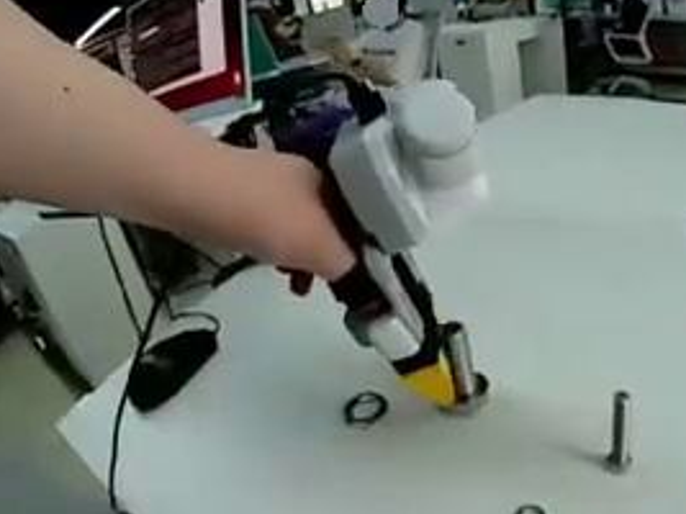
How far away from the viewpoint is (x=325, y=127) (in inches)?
94.63

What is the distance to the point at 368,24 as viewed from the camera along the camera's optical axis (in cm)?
254.4

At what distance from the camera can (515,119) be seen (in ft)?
3.42

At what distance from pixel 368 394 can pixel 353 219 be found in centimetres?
17.9

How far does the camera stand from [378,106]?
0.909ft

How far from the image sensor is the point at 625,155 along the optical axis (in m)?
0.74

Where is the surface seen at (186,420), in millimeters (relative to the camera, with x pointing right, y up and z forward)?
(-146, -138, 461)

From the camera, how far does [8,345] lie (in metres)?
3.05

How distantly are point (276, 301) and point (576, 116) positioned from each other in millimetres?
730

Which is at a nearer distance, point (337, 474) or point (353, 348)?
point (337, 474)

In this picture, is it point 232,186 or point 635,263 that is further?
point 635,263

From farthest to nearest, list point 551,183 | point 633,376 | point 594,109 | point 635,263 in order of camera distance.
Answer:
point 594,109 > point 551,183 > point 635,263 > point 633,376

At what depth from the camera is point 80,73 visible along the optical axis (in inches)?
8.65

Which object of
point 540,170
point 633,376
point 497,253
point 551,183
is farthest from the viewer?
point 540,170

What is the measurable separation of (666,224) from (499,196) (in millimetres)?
228

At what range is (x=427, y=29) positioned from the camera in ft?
7.75

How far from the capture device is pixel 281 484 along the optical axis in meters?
0.36

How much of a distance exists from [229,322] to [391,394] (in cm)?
25.0

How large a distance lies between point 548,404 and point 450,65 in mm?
3635

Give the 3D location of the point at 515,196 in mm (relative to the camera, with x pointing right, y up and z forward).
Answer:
(220, 83, 682)

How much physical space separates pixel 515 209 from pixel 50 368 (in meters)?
2.61

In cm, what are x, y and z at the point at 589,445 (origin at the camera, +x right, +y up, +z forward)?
(15.5, -11.8, 30.2)

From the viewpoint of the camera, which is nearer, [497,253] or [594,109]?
[497,253]
